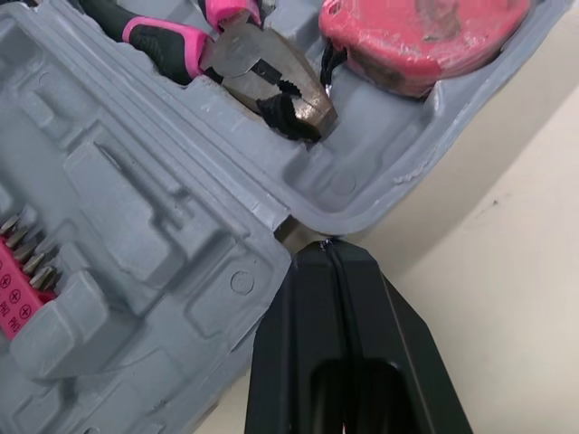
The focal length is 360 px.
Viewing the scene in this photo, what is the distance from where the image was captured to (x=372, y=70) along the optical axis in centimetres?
12.0

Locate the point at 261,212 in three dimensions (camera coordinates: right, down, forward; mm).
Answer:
(-9, -2, 108)

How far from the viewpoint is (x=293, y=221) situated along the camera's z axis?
0.11m

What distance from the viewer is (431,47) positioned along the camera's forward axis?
0.353ft

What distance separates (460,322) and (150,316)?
0.316ft

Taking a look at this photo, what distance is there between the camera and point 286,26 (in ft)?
0.46

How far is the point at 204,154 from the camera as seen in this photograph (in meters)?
0.12

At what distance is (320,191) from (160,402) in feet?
0.27

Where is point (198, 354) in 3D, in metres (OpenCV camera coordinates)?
(-0.029, 0.042, 0.109)

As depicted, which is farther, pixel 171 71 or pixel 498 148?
pixel 171 71

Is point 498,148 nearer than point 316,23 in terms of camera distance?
Yes

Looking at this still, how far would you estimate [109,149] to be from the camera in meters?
0.14

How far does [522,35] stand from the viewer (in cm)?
10.6

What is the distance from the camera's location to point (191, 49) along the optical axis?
0.14 meters

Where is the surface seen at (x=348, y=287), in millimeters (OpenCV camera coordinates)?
(11, 14, 70)

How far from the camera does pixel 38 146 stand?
15.3cm

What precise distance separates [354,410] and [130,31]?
0.528ft

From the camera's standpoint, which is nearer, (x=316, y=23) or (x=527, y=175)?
(x=527, y=175)

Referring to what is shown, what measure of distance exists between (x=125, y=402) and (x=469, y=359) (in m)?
0.10

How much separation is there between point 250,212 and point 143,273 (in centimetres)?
4.0

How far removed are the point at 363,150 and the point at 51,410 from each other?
132mm
